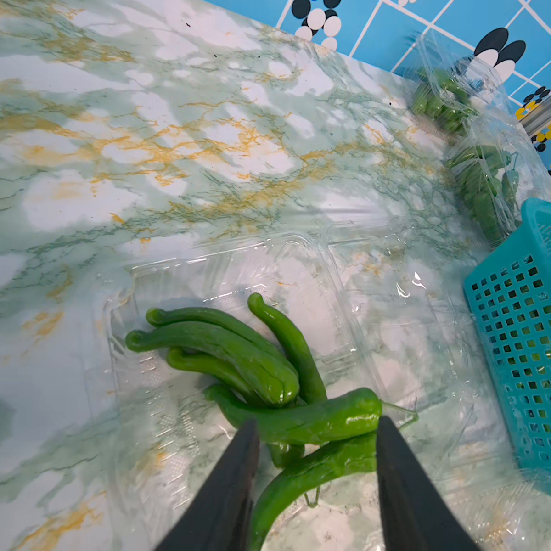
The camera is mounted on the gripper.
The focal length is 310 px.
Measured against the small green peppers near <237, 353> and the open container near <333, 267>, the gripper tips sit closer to the small green peppers.
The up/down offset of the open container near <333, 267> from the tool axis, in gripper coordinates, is 0.046 m down.
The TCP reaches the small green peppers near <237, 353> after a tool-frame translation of 0.044 m left, 0.041 m down and 0.076 m forward.
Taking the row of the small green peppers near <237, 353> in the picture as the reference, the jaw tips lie below it.
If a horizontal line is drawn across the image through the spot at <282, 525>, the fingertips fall above it.
